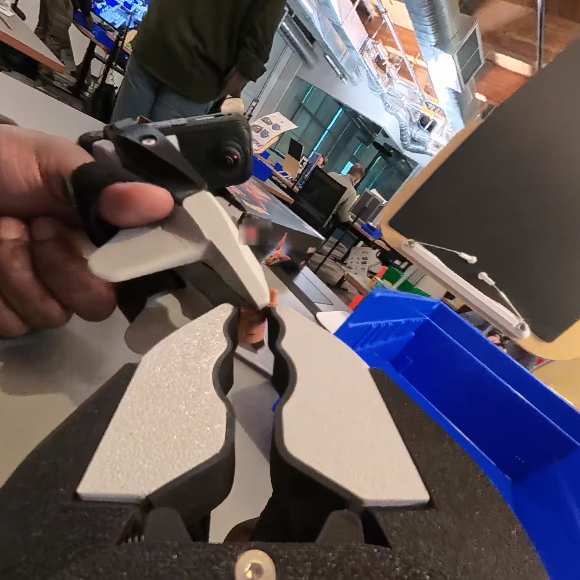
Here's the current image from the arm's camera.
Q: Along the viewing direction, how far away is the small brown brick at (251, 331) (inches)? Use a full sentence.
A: The distance from the camera to the small brown brick at (251, 331) is 5.7 inches.
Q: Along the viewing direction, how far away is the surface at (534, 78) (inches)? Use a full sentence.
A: The distance from the camera to the surface at (534, 78) is 24.3 inches.
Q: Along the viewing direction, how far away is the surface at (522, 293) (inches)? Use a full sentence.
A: The distance from the camera to the surface at (522, 293) is 20.6 inches.
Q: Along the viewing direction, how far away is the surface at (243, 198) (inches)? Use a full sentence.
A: The distance from the camera to the surface at (243, 198) is 20.0 inches.
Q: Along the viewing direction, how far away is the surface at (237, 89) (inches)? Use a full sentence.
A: The distance from the camera to the surface at (237, 89) is 68.3 inches.
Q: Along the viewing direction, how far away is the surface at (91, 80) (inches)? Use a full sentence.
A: The distance from the camera to the surface at (91, 80) is 168.8 inches.
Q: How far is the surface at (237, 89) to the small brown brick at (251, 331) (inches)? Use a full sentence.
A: The actual distance between the surface at (237, 89) and the small brown brick at (251, 331) is close to 73.3 inches.
